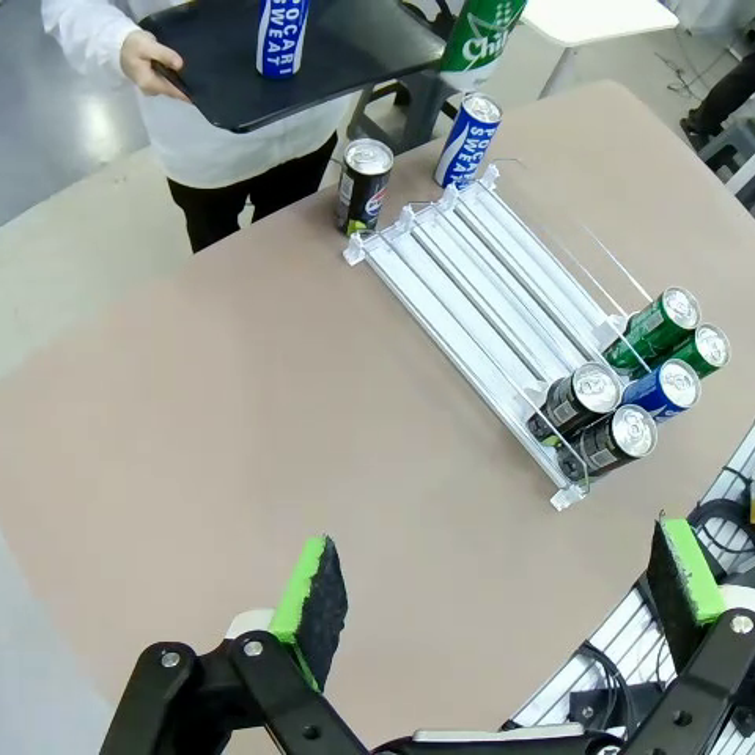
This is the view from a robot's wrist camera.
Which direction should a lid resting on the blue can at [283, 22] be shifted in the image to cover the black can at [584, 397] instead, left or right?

Right

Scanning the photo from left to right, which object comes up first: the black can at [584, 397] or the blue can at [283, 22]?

The blue can

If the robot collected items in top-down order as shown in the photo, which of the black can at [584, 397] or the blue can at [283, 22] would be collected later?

The black can

